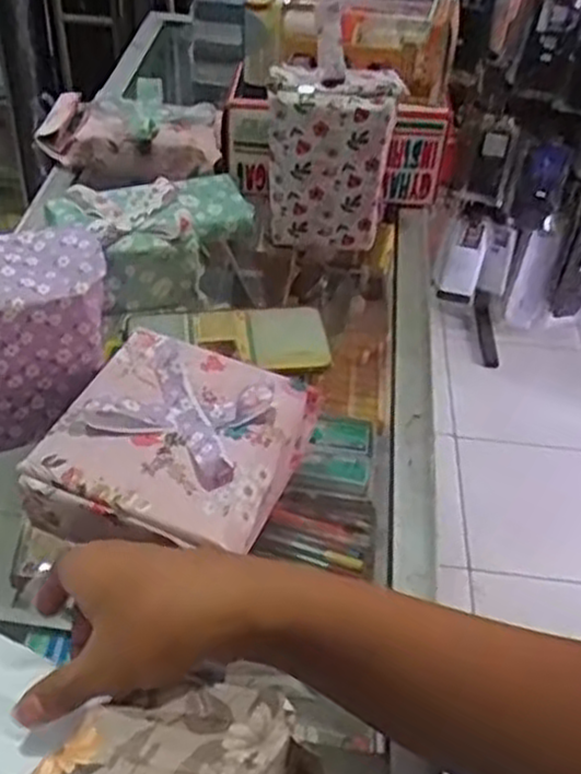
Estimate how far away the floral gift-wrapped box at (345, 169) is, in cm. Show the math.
Opposite edges: (347, 68), (347, 250)
True span ≈ 15.7 cm
Span in the image = 250 - 68 = 182 px
Focal length ≈ 820 px
Distance = focal length × true span / span in the image = 820 × 15.7 / 182 = 70.7 cm
